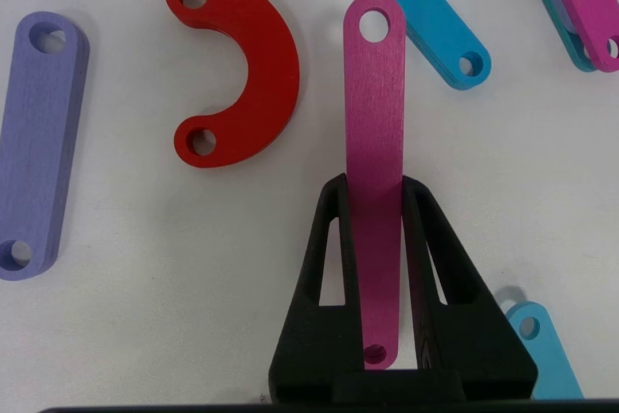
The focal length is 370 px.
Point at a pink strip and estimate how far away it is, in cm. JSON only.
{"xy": [374, 132], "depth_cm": 11.2}
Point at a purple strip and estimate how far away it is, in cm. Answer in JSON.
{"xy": [35, 143], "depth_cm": 11.9}
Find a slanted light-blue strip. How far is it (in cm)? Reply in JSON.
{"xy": [446, 43], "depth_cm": 14.4}
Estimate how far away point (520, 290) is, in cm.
15.8
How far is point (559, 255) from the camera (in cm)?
16.1
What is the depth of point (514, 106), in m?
0.16
